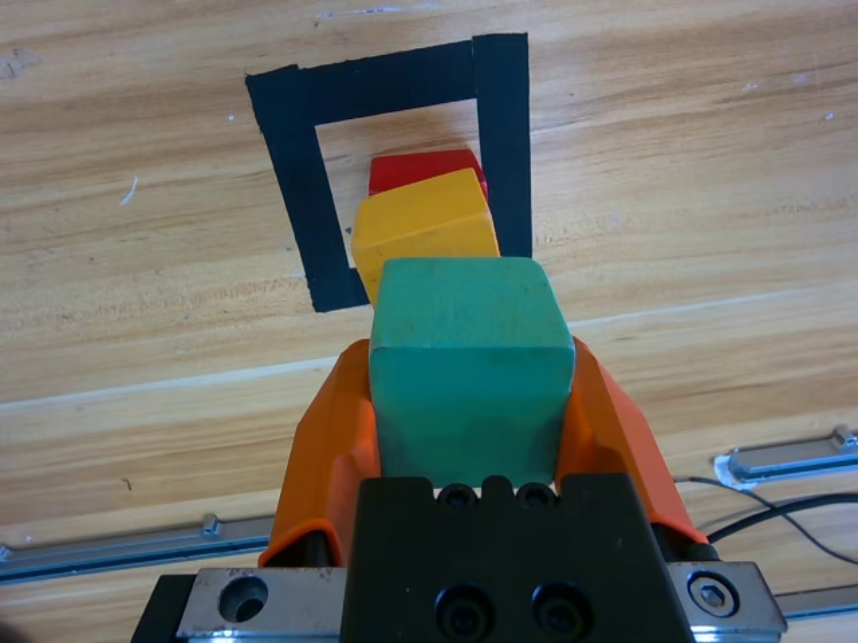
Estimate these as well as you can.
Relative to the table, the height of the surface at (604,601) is 7.0 in.
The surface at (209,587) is 6.6 in above the table.
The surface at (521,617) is 7.0 in above the table.
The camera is 8.3 in above the table.
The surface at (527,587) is 6.9 in above the table.
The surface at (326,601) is 6.7 in above the table.
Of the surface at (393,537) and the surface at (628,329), the surface at (393,537) is higher.
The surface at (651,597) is 7.0 in above the table.
